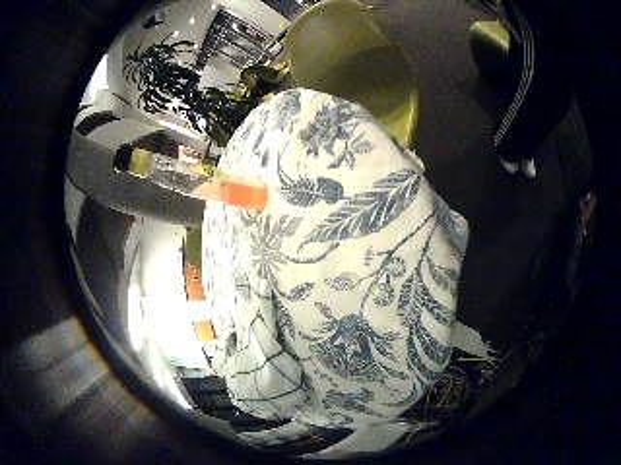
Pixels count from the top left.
### What's the length of the vector from the point at (x=396, y=200) to the point at (x=239, y=192)? Measure in inches.
~6.9 inches

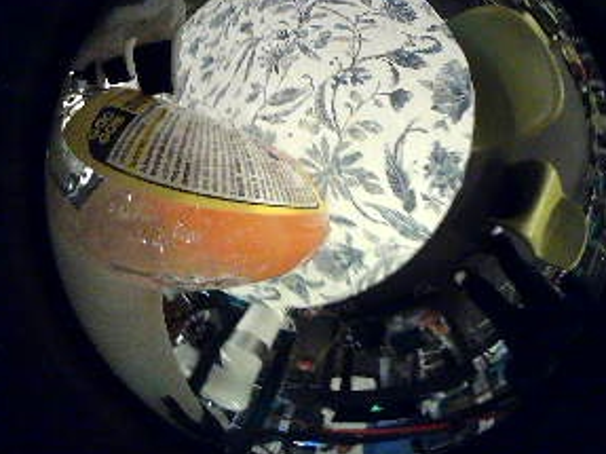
### What's the length of the vector from the point at (x=478, y=218) to the point at (x=241, y=62)? Measure in inches.
~64.1 inches

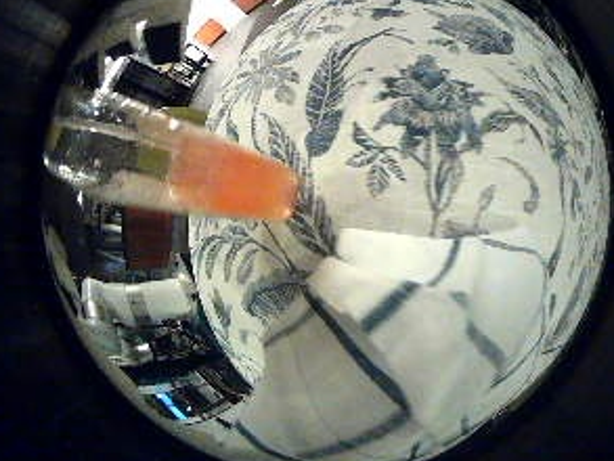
### What's the length of the vector from the point at (x=457, y=181) to the point at (x=313, y=177)? Measure in inches.
~3.3 inches

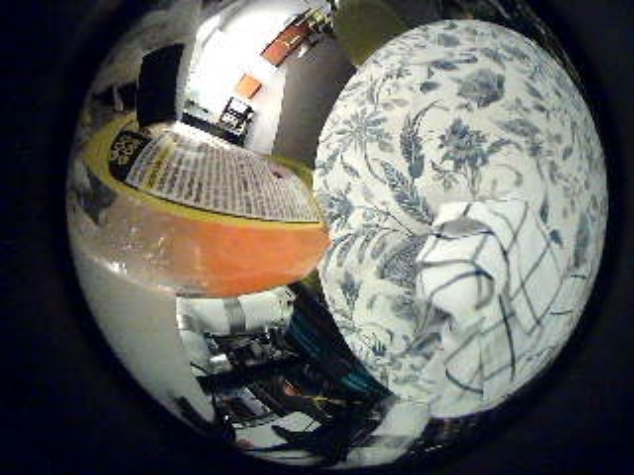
### What's the length of the vector from the point at (x=405, y=187) to the point at (x=286, y=92)? Measure in inches.
~135.1 inches

